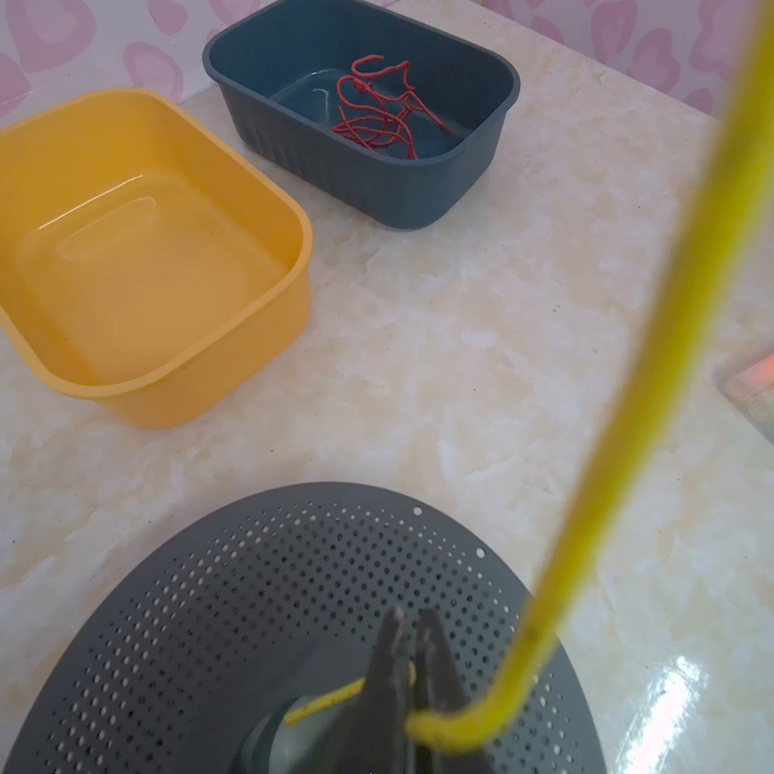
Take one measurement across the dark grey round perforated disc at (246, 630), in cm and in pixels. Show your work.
Actual size ≈ 17.0 cm
Edges: (40, 693), (496, 556)
Size in pixels = √((496 − 40)² + (693 − 556)²) = 476 px
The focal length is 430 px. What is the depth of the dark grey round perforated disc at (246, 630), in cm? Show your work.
Depth = focal length × actual size / size in pixels = 430 × 17.0 / 476 = 15.4 cm
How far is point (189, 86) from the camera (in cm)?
46.3
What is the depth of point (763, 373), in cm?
28.3
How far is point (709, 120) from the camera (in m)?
0.437
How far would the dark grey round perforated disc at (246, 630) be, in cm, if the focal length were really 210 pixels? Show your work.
Depth = focal length × actual size / size in pixels = 210 × 17.0 / 476 = 7.5 cm
